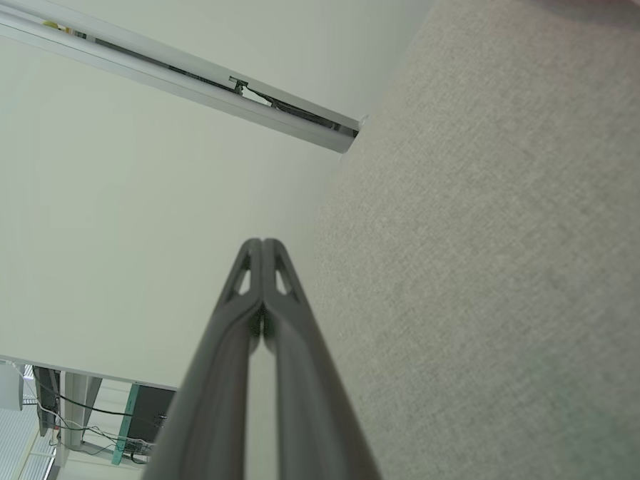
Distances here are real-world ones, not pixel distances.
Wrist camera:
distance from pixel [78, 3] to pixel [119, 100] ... 15.6cm
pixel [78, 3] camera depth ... 48.5cm
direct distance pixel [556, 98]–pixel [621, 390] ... 12.1cm
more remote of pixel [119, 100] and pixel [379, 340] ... pixel [119, 100]
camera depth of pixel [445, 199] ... 21.5cm
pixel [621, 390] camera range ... 12.3cm
